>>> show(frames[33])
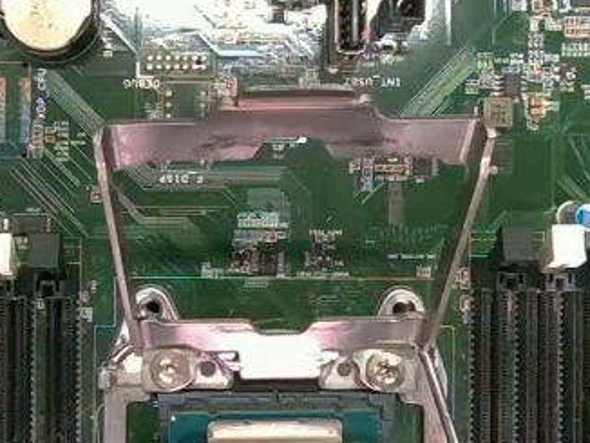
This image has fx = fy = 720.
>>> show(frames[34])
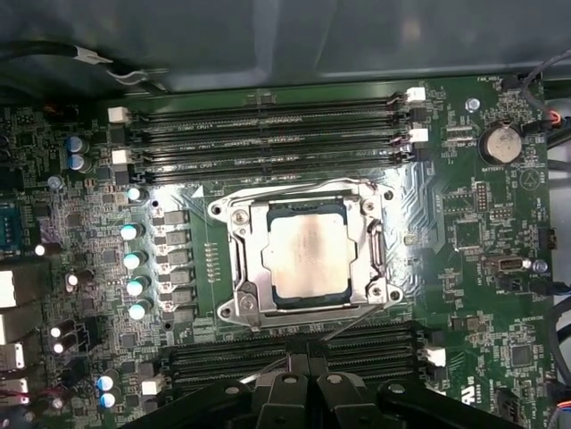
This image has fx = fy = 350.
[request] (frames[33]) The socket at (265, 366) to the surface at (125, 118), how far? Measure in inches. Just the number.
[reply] 2.5
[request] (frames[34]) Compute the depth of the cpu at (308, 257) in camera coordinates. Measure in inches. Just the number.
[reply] 7.4
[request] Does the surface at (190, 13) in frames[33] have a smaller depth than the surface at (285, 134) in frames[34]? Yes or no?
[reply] Yes
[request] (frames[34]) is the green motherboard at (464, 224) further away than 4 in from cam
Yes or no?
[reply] Yes
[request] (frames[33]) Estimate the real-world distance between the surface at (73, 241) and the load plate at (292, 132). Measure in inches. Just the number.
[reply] 2.2
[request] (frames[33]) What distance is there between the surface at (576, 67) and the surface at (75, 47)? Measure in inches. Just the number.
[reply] 4.5
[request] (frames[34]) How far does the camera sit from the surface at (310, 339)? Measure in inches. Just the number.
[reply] 7.7
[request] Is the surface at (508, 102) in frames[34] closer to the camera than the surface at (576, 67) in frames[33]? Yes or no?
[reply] No
